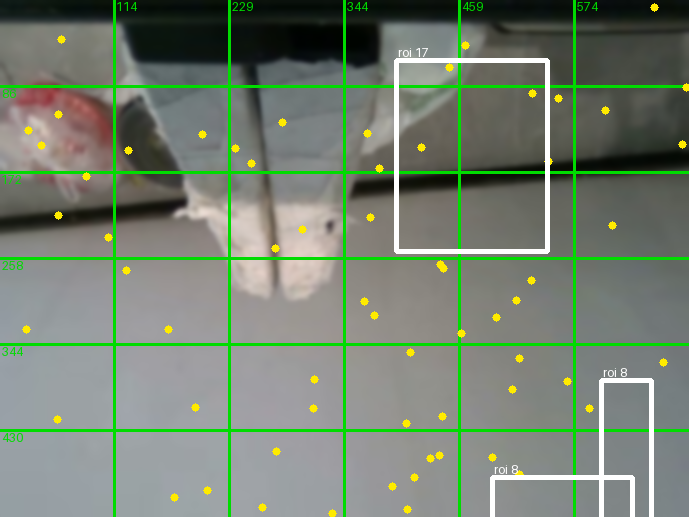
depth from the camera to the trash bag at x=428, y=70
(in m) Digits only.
0.576
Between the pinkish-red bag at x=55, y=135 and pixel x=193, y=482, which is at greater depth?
pinkish-red bag at x=55, y=135
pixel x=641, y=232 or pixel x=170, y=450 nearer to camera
pixel x=170, y=450
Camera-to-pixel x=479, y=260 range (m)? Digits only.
0.748
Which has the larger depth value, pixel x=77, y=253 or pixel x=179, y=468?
pixel x=77, y=253
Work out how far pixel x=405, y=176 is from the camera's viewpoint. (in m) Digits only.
0.916
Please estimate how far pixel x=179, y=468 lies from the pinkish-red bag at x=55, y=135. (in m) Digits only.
0.546
